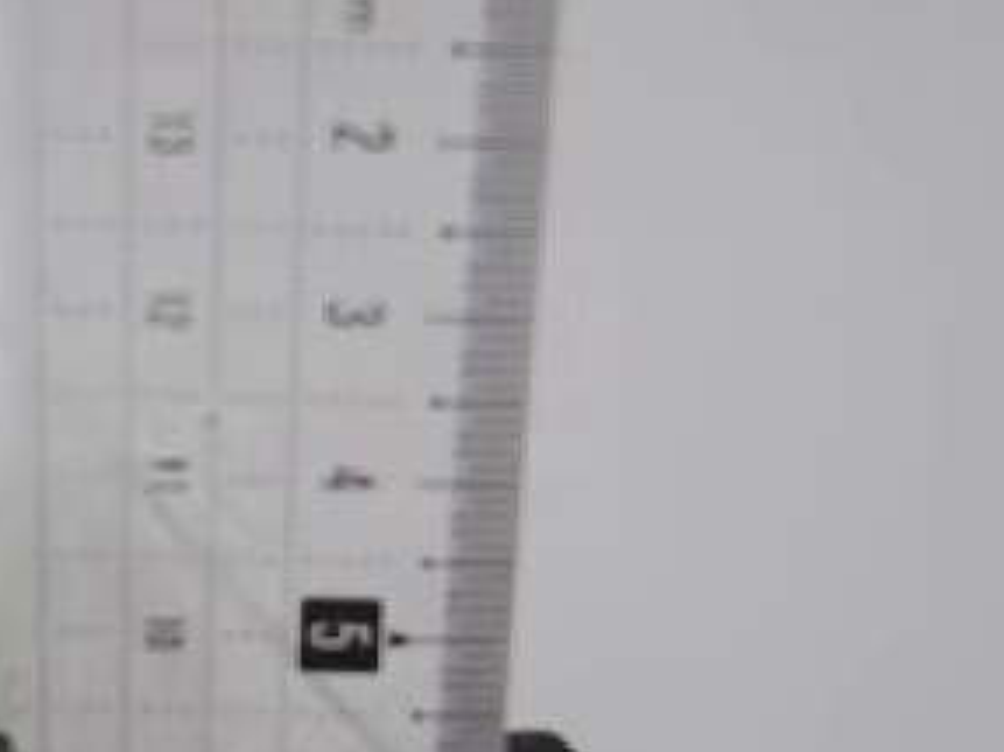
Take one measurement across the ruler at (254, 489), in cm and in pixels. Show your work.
Physical size ≈ 2.8 cm
Endpoints: (40, 489), (515, 489)
Apparent size = 515 - 40 = 475 px
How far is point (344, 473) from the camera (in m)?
0.098
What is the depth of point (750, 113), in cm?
75.0
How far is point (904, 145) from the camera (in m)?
0.739
